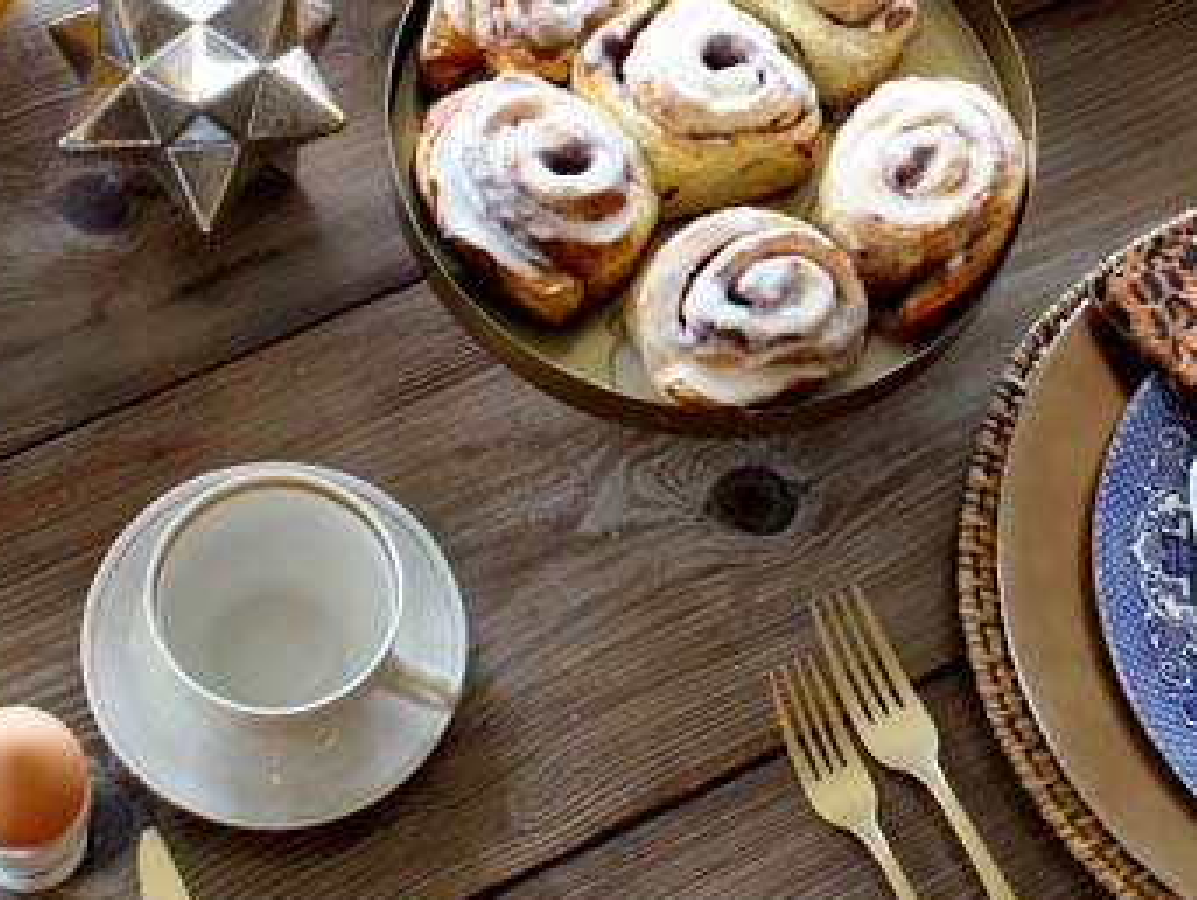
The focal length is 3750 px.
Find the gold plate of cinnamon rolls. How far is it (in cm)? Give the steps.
Position in the image: (705, 134)
Edge pixels: (390, 71), (1020, 197)
Span in the image = √((1020 - 390)² + (197 - 71)²) = 642 px
Physical span ≈ 25.8 cm
Depth = focal length × physical span / span in the image = 3750 × 25.8 / 642 = 150.7 cm
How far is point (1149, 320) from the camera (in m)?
1.533
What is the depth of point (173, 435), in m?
1.535
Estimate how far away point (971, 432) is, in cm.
155.8
